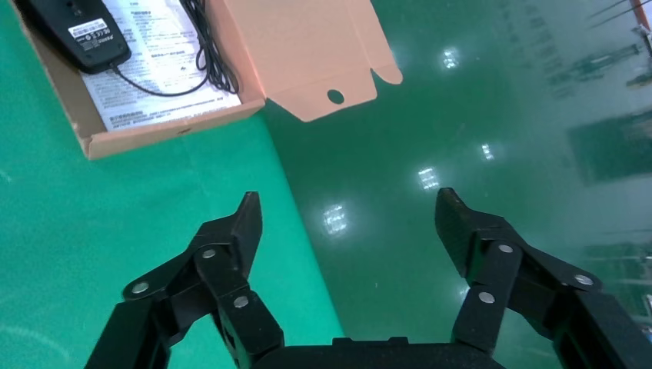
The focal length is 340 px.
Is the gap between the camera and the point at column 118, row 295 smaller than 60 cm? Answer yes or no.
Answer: Yes.
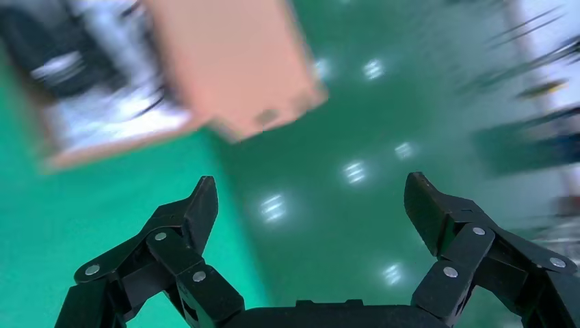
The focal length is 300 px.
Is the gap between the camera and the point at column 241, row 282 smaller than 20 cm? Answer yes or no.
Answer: No.
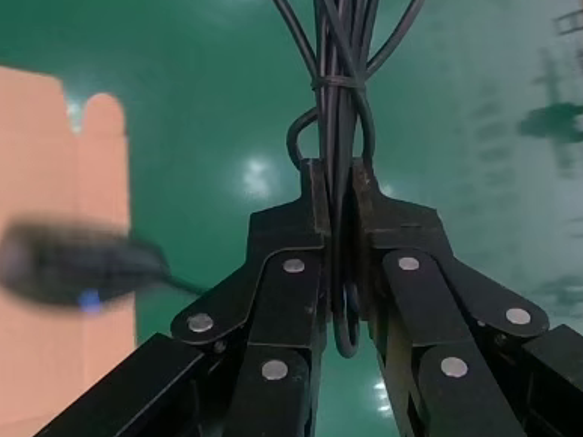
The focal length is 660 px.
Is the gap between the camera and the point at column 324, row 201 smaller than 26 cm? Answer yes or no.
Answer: Yes.
